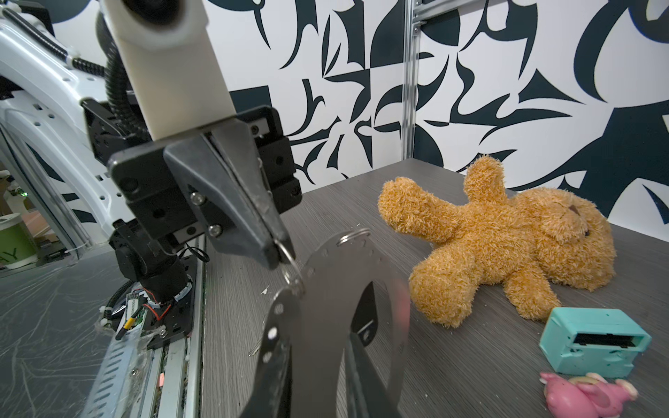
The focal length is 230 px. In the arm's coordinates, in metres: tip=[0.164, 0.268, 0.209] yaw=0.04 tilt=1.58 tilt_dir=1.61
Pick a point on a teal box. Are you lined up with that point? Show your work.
Teal box: pixel (591, 340)
Where the gripper would land if it went straight down: below the picture
Error right in the picture: about 0.245 m
Error up in the picture: about 0.084 m
Picture right, in the arm's axes = (cos(yaw), sin(yaw)) = (cos(0.04), sin(0.04)) = (0.999, 0.040)
Picture up, in the arm's axes = (-sin(yaw), cos(yaw)) = (-0.040, 0.999)
Move = error right * picture right + error up * picture up = 0.245 * (0.999, 0.040) + 0.084 * (-0.040, 0.999) = (0.241, 0.094) m
Target = tip + move = (0.164, 0.268) + (0.241, 0.094) = (0.405, 0.362) m
Length of the move = sqrt(0.241^2 + 0.094^2) = 0.259 m
Lined up (within 0.02 m)? 0.259 >= 0.02, so no
